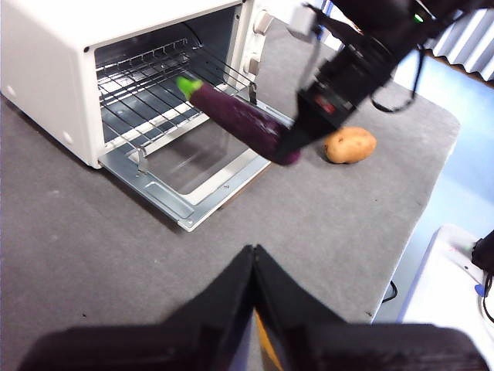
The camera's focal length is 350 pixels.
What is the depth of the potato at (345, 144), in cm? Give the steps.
Real span ≈ 8.9 cm
Edge pixels: (324, 144), (376, 144)
Span in pixels = 376 - 324 = 52 px
Depth = focal length × real span / span in pixels = 350 × 8.9 / 52 = 59.9 cm
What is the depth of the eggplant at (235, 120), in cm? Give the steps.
Real span ≈ 3.8 cm
Edge pixels: (228, 131), (248, 103)
Span in pixels = √((248 - 228)² + (131 - 103)²) = 34 px
Depth = focal length × real span / span in pixels = 350 × 3.8 / 34 = 39.1 cm
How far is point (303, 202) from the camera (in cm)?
54.0
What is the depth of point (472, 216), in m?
1.786
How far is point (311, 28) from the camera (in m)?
0.349
